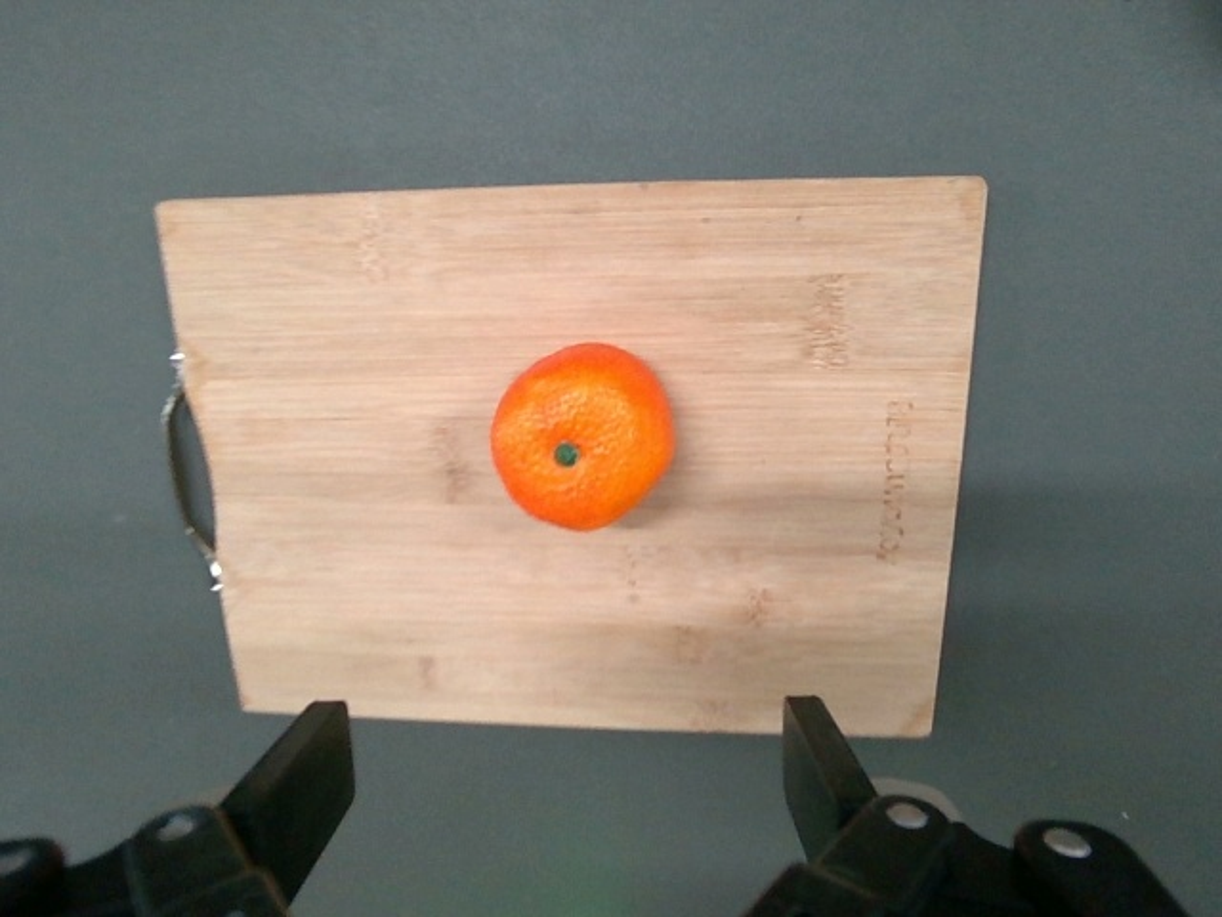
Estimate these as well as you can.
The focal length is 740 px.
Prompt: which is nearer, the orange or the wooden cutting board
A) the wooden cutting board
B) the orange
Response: B

